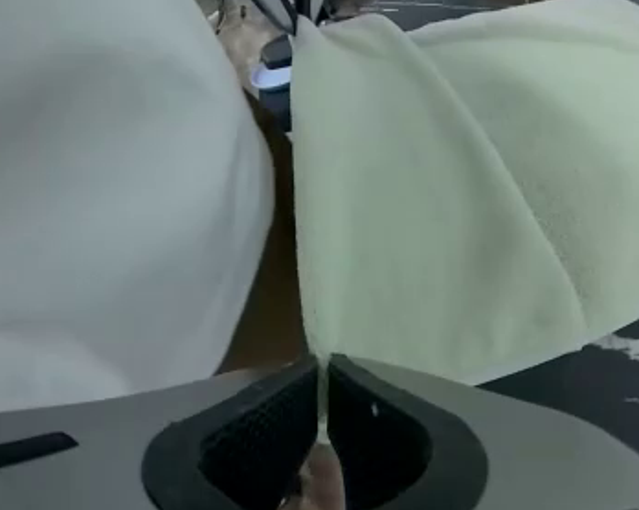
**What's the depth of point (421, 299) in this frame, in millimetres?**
138 mm

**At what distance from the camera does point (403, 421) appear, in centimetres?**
7.0 cm

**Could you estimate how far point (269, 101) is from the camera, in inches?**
25.2 in

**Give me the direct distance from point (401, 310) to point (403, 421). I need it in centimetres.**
7.2 cm

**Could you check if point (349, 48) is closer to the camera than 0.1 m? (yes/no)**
No

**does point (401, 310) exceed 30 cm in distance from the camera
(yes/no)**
No

